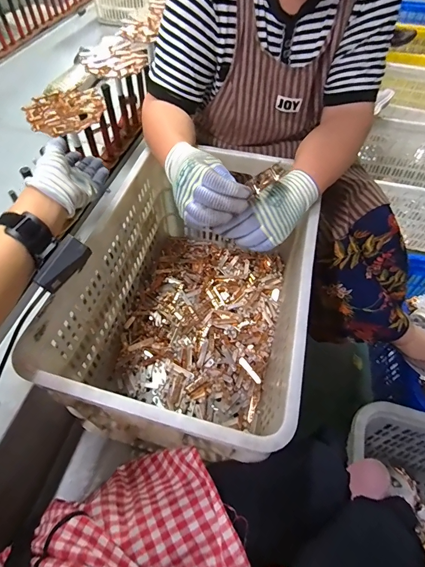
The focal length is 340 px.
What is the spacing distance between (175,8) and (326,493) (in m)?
0.80

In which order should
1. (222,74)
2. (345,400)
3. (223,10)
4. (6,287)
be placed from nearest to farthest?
1. (6,287)
2. (223,10)
3. (222,74)
4. (345,400)

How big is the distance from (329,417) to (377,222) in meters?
0.92

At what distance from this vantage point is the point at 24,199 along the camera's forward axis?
0.40m

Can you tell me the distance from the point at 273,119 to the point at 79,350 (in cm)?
59.6

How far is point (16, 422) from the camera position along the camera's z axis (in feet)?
1.56

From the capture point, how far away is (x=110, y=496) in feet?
1.50

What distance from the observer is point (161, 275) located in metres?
0.80

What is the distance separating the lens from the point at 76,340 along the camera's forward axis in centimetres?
53.4

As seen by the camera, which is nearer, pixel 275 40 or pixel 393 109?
pixel 275 40

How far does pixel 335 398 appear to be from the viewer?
1.38m

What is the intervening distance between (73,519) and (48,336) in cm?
22.8

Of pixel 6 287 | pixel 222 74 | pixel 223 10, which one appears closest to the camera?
pixel 6 287

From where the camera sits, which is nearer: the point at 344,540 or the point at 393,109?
the point at 344,540

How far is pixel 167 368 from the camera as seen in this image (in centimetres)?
67.0

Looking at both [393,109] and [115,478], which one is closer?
[115,478]

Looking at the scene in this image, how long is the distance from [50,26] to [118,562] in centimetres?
170.9

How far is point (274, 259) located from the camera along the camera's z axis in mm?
833

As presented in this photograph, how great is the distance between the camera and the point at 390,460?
41.85 inches

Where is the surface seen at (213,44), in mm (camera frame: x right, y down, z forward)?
(1, -436, 603)

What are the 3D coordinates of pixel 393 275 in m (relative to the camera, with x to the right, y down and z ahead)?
(0.435, -0.021, 0.827)

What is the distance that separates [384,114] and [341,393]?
143.5cm

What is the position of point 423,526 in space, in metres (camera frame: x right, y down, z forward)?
(0.578, 0.668, 0.966)
